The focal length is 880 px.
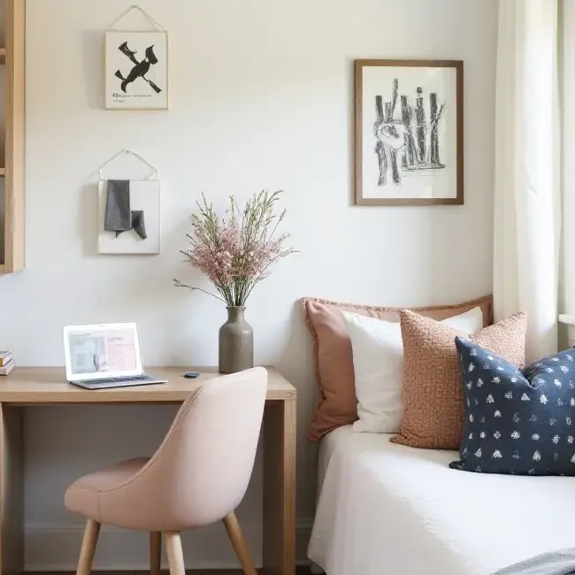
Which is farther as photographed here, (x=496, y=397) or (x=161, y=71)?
(x=161, y=71)

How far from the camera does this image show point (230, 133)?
3.27 metres

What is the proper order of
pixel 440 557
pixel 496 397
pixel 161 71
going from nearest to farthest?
1. pixel 440 557
2. pixel 496 397
3. pixel 161 71

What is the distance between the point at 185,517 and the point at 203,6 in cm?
185

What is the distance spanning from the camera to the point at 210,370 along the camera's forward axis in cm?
322

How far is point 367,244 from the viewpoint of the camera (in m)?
3.37

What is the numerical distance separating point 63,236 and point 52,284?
18 centimetres

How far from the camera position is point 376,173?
3.34 meters

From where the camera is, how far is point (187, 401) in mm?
2438

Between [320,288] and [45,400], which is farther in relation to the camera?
[320,288]

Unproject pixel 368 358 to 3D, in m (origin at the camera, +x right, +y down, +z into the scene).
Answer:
(0.27, 0.24, 3.03)

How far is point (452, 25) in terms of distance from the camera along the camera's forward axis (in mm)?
3354

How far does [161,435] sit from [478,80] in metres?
1.82

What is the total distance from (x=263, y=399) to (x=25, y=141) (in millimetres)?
1354

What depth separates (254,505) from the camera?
338cm

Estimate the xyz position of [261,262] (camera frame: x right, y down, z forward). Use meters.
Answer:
(-0.09, -0.09, 3.10)

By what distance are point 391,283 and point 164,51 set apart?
1225 mm

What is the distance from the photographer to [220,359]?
310 cm

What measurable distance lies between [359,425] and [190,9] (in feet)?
5.37

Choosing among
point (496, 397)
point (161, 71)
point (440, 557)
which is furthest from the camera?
point (161, 71)

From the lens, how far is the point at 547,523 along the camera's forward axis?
209 cm

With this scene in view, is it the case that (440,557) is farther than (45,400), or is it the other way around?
(45,400)

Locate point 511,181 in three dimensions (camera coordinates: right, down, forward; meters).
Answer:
(0.80, -0.38, 3.15)
